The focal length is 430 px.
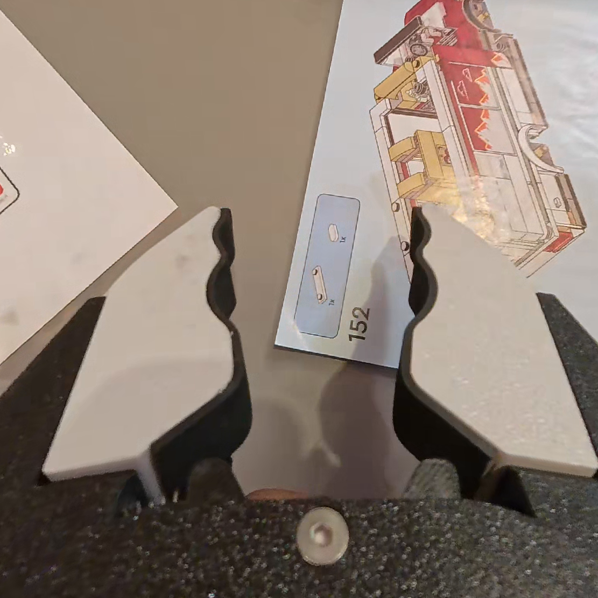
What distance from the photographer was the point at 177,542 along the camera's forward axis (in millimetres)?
54

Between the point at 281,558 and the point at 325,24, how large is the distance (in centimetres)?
19.5

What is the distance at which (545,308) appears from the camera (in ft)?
0.279

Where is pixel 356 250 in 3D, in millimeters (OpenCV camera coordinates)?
(23, -20, 165)

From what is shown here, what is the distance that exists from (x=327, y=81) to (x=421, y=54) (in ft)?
0.135

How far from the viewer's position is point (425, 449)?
0.249 feet

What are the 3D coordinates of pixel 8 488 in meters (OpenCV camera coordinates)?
(-0.038, 0.024, 0.064)

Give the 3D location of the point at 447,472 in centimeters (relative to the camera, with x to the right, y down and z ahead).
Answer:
(2.1, 2.3, 6.2)

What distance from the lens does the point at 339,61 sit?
0.171 meters

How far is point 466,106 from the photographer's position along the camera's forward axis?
0.162 m

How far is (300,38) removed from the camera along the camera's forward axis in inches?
6.97

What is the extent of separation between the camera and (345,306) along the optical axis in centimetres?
16.4

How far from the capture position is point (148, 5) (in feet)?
0.617

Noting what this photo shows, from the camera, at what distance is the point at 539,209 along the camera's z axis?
0.156 m
